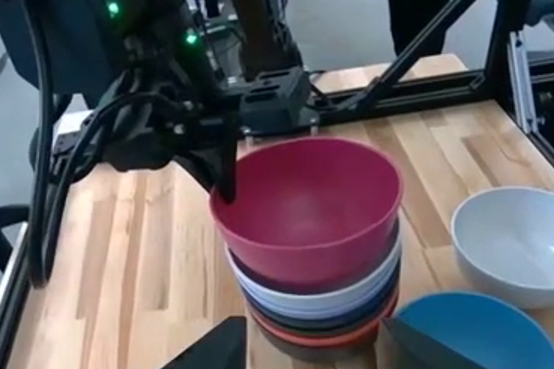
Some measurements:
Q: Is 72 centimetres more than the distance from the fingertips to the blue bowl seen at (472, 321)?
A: yes
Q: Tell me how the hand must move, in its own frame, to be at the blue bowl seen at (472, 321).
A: right by 17.8 centimetres, then down by 16.3 centimetres, then forward by 32.4 centimetres
